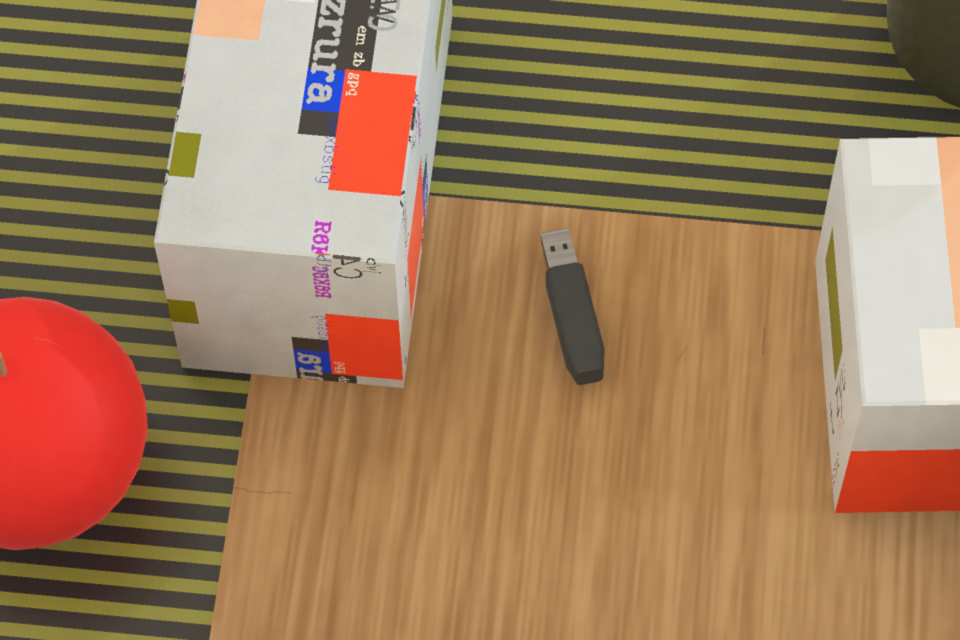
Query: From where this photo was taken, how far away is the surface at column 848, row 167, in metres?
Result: 0.746
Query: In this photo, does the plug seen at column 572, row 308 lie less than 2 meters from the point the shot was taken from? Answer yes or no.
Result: Yes
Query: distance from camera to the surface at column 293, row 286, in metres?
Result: 0.746
